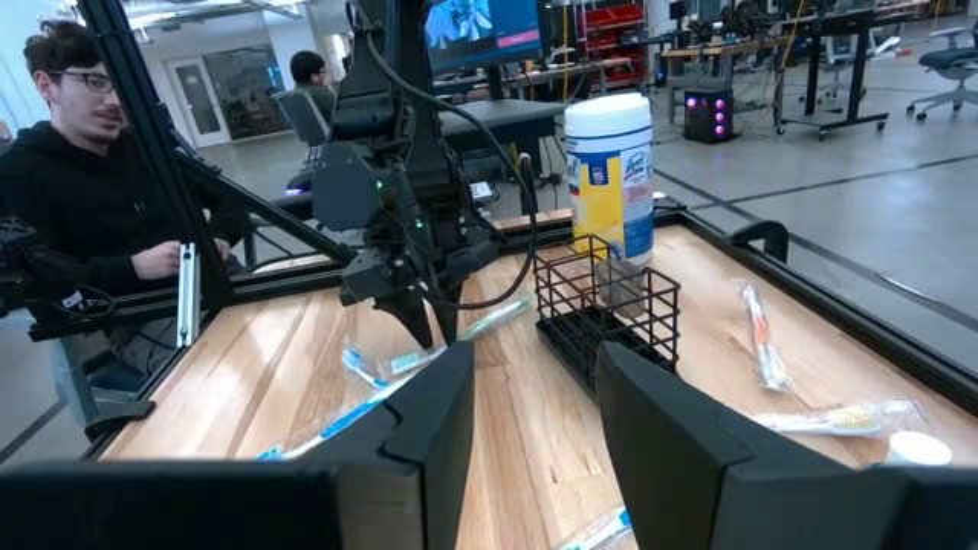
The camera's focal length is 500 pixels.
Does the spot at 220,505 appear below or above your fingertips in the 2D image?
below

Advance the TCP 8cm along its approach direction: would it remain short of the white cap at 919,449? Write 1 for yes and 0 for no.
1

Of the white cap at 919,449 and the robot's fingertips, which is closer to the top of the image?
the robot's fingertips

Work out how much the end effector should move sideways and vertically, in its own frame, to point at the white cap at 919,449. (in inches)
right by 11.1 and down by 6.8

